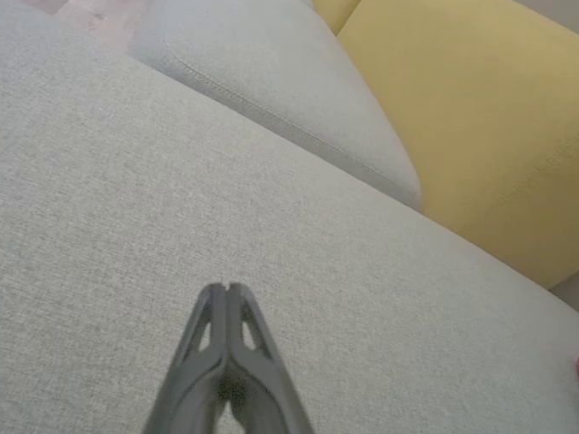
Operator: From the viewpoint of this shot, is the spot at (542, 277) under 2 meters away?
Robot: Yes
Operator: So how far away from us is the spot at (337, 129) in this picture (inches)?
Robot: 28.6 inches
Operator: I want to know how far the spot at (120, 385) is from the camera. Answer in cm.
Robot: 17.3 centimeters
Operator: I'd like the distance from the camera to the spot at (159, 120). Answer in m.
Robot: 0.346 meters
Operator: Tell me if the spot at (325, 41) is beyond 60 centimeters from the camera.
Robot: Yes
